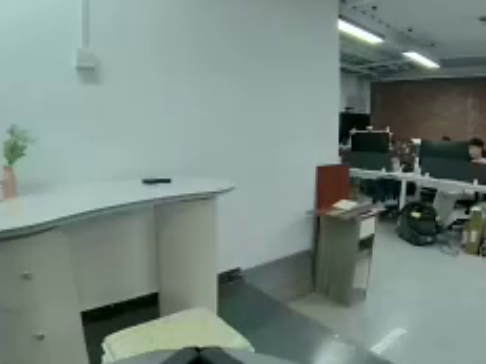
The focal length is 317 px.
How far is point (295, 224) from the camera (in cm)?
225.0
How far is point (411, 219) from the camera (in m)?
3.178
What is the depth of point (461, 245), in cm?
298.1
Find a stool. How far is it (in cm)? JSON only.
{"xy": [169, 333], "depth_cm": 87.7}
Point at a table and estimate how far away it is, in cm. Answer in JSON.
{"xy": [74, 206], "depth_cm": 99.1}
